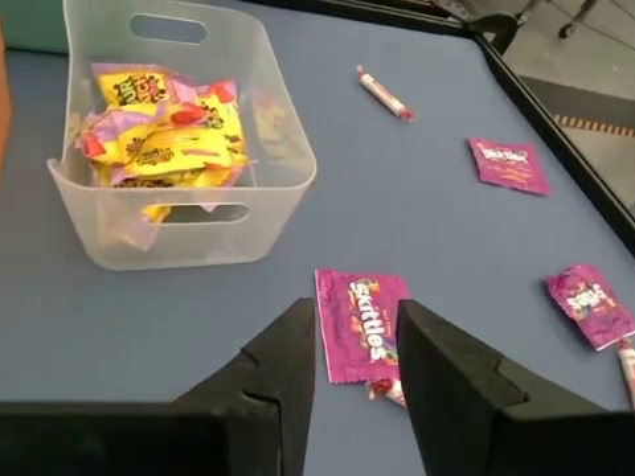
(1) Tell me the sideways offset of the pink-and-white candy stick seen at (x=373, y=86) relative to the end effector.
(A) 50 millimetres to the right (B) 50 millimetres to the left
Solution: (A)
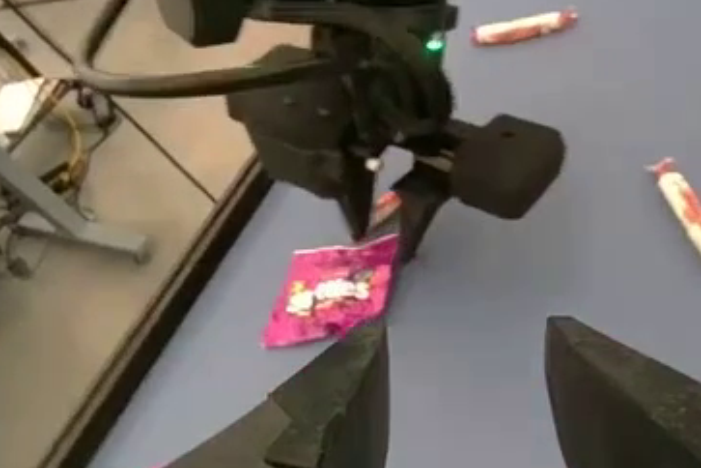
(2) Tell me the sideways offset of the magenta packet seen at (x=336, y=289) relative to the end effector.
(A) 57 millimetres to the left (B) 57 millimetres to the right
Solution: (A)
